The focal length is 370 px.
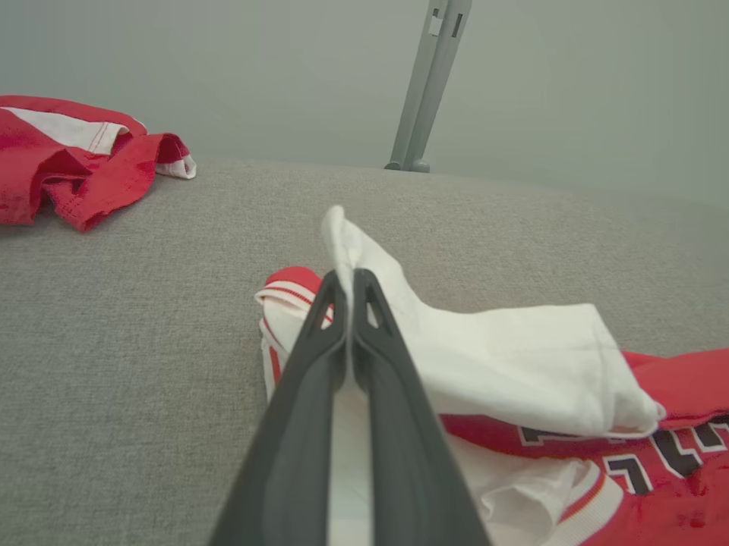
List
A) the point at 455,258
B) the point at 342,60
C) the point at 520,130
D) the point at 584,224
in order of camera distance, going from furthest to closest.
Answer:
the point at 520,130 → the point at 342,60 → the point at 584,224 → the point at 455,258

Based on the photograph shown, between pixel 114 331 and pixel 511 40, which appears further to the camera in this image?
pixel 511 40

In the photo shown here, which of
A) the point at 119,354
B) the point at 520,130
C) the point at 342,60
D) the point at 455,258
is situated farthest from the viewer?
the point at 520,130

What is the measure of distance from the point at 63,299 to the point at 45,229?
0.070 meters

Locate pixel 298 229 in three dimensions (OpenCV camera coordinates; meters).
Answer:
(-0.050, -0.033, 0.280)

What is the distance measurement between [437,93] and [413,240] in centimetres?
40.0

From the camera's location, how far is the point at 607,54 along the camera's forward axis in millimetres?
622

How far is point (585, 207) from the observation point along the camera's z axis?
0.441 meters

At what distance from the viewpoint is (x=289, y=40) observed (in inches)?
19.73

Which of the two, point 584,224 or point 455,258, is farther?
point 584,224

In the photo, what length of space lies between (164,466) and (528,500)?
0.151 metres

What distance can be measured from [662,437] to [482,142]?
22.78 inches

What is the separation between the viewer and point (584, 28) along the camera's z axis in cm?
58.3

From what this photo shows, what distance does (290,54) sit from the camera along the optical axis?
513mm

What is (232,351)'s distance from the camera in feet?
0.626

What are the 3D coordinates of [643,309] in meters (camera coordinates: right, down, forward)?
(0.218, 0.029, 0.303)

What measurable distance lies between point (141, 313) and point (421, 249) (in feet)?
0.650

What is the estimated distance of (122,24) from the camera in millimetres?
438

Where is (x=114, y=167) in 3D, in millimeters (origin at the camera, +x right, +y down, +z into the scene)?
(-192, -81, 269)

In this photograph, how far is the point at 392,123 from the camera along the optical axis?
0.621 m

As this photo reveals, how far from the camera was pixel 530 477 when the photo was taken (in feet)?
0.552

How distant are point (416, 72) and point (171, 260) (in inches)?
19.67

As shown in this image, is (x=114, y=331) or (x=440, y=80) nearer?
(x=114, y=331)
